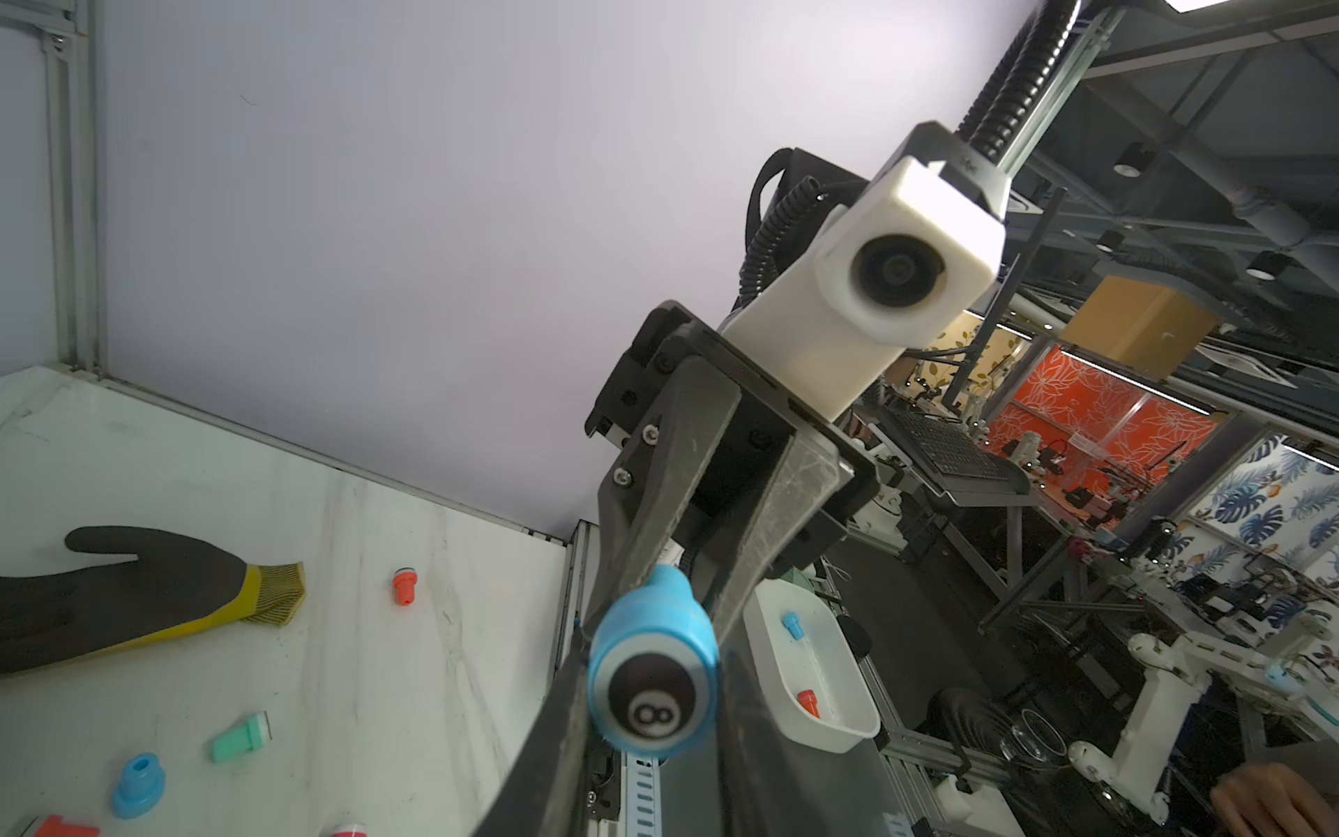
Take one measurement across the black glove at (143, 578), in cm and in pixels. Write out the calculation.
Actual span ≈ 11.2 cm
Endpoints: (134, 526), (155, 642)
Apparent span = √((155 - 134)² + (642 - 526)²) = 118 px
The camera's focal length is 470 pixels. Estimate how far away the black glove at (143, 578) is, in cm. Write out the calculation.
Depth = focal length · actual span / apparent span = 470 · 11.2 / 118 = 44.6 cm
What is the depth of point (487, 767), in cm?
46.1
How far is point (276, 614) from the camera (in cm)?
47.6
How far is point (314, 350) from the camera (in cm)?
67.0
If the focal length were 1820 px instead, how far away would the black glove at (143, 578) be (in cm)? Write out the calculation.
Depth = focal length · actual span / apparent span = 1820 · 11.2 / 118 = 172.7 cm
